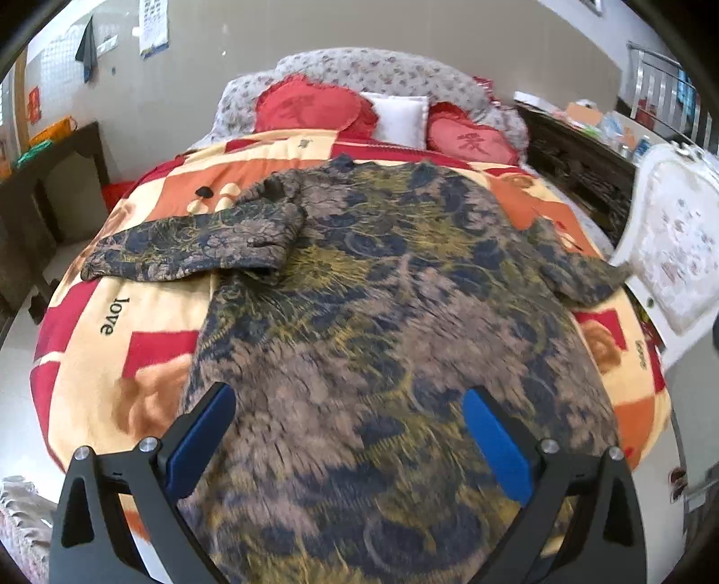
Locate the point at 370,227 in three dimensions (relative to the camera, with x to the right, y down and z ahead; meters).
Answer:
(0.030, -0.106, 0.356)

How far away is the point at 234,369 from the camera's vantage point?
0.671 ft

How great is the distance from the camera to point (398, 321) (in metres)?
0.26

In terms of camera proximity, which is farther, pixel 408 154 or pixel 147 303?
pixel 408 154

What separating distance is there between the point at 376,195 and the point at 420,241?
0.10 m

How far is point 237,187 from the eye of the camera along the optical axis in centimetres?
38.2

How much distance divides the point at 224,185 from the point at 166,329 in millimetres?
270

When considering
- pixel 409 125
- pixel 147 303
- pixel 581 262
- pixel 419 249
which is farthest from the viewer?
pixel 409 125

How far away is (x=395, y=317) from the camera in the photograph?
0.26m

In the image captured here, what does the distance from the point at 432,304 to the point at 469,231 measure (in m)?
0.16

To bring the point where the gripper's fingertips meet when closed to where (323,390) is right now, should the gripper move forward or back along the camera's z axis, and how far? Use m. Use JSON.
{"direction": "forward", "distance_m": 0.078}

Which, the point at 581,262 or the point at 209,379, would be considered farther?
the point at 581,262

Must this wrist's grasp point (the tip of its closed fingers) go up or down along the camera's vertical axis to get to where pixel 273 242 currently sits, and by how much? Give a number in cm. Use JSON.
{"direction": "up", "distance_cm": 10.2}

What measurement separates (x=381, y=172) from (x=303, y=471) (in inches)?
15.89

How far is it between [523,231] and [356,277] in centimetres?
32.9

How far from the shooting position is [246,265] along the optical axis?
251mm

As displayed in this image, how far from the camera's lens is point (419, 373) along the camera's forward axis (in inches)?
8.71

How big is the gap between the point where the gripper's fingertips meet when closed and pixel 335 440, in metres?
0.08

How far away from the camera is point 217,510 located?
132 millimetres

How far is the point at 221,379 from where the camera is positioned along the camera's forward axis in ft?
0.64

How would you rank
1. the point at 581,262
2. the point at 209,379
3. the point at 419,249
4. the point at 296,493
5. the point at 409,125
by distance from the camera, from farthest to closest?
the point at 409,125, the point at 581,262, the point at 419,249, the point at 209,379, the point at 296,493

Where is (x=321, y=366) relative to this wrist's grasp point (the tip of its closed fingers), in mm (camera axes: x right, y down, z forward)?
(-22, 15, 94)

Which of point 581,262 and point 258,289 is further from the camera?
point 581,262

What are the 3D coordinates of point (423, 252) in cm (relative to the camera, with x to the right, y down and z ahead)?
(9.5, -6.8, 33.1)

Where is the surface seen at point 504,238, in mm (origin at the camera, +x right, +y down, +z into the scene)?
(232, -101, 352)

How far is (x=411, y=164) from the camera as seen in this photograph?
0.40 m

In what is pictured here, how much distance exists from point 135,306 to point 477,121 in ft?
4.15
